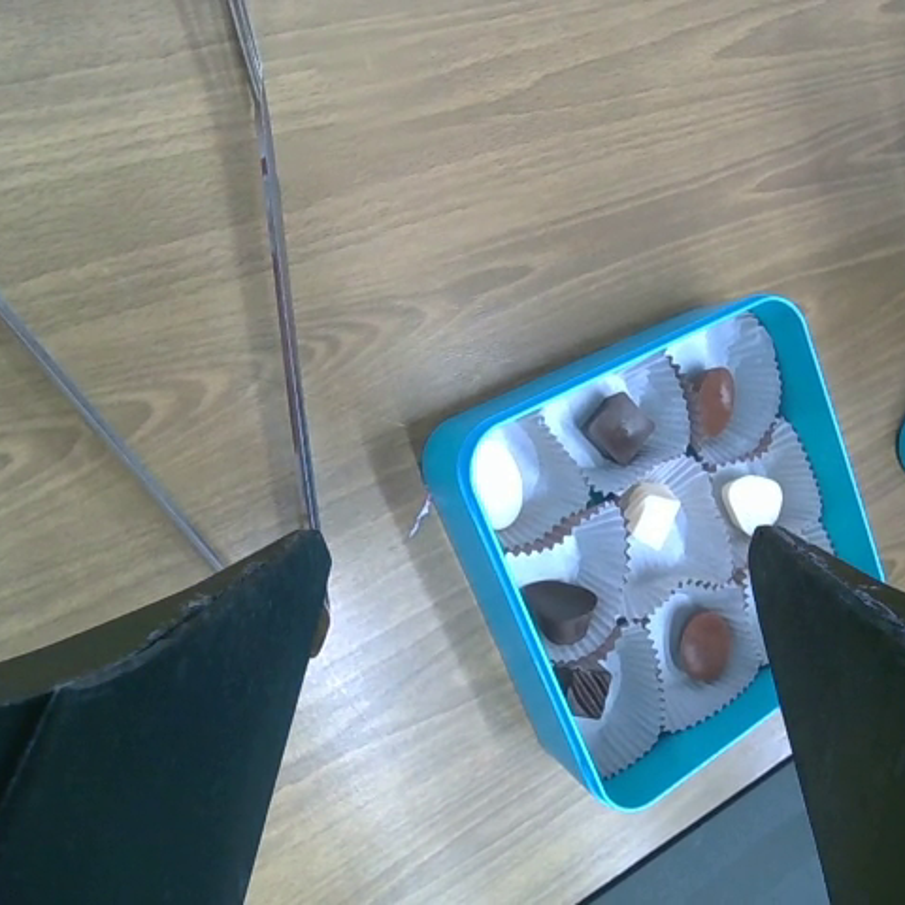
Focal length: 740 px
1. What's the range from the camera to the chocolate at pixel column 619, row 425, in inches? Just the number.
13.9
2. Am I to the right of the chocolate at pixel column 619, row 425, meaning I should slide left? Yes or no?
No.
